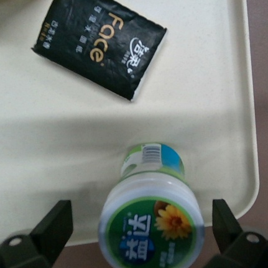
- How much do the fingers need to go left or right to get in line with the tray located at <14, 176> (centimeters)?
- My estimate is 11.3 cm to the left.
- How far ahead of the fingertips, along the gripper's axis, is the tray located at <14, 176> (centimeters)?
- 4.5 cm along the approach axis.
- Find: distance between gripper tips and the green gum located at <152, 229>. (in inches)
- About 1.2 in from the green gum located at <152, 229>.
